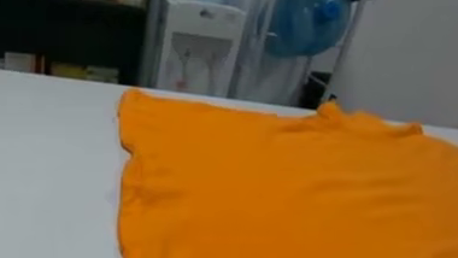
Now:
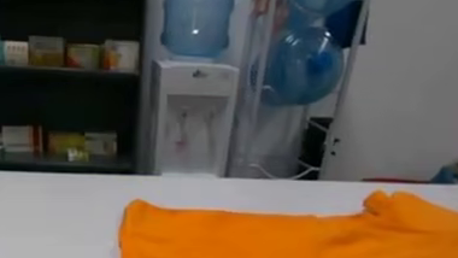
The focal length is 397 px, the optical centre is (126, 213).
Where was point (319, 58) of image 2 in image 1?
[327, 8]
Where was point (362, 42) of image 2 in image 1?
out of view
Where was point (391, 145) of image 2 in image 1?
[386, 108]
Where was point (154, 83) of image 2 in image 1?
[161, 21]
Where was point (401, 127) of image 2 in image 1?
[400, 90]
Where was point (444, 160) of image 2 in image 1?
hidden
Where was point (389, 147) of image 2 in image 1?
[385, 110]
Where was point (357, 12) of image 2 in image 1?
out of view
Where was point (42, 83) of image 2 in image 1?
[48, 11]
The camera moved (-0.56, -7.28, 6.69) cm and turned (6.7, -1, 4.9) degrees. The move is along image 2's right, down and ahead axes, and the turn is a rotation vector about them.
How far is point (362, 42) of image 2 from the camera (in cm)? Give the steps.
In image 1: out of view, so can't triangulate
Depth by eye ≈ 145.9 cm
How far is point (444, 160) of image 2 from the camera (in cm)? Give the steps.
In image 1: hidden, so can't triangulate
Depth by eye ≈ 202.6 cm
